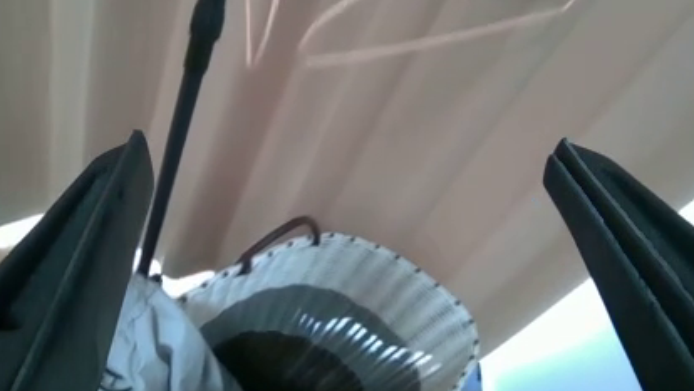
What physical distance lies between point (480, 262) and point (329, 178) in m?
0.406

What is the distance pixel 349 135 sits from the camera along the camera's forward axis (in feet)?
3.143

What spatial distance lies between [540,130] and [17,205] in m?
1.037

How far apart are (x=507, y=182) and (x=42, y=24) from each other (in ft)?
2.705

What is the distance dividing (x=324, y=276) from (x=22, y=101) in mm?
598

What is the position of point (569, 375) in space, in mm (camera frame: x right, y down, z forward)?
(422, 342, 1073)

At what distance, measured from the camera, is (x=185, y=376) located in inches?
27.85

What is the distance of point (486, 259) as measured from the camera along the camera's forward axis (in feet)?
3.964

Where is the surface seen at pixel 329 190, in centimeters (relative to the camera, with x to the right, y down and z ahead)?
(-3.6, -1.0, 106.2)

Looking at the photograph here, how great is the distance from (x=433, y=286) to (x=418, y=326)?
91mm

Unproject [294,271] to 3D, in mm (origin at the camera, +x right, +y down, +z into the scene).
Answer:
(-91, 128, 929)

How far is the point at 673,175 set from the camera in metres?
0.945

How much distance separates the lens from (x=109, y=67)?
86.2cm

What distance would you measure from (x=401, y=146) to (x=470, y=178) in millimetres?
155

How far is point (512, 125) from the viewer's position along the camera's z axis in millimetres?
930

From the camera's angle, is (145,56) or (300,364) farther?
(300,364)

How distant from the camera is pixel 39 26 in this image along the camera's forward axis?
0.768 m

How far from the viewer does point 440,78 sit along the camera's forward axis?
33.91 inches

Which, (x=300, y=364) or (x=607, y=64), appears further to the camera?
(x=300, y=364)

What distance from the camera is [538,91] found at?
876 mm
